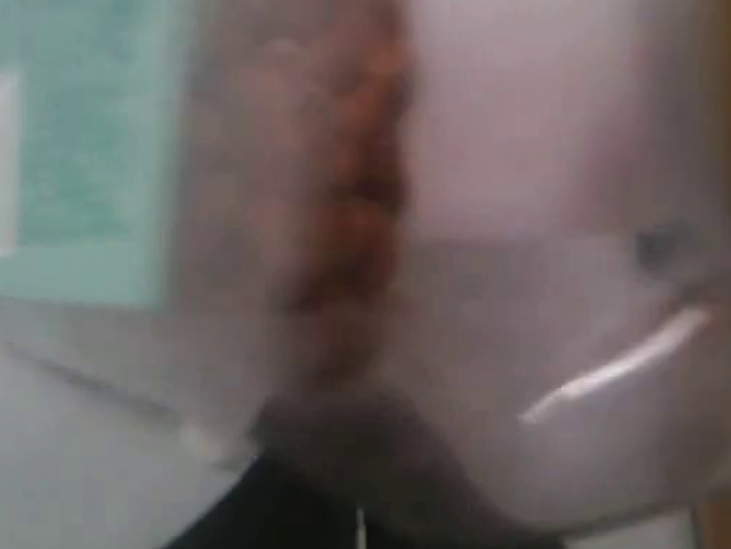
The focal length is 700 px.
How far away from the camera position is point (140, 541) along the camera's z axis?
5.98 inches

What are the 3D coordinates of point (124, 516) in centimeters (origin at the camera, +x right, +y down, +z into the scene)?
(-5.0, 5.0, 15.0)

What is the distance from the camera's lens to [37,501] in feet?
0.46

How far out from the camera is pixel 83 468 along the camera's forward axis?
147mm

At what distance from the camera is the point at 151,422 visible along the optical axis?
0.16m

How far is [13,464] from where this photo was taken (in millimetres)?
140

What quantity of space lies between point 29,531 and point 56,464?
13mm

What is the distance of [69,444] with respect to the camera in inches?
5.75

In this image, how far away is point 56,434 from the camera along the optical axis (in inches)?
5.70

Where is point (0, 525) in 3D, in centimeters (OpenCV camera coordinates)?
(-6.8, 4.7, 13.6)

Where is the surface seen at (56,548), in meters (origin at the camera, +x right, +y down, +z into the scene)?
(-0.060, 0.053, 0.142)

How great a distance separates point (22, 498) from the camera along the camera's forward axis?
13.8cm

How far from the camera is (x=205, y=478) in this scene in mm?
161
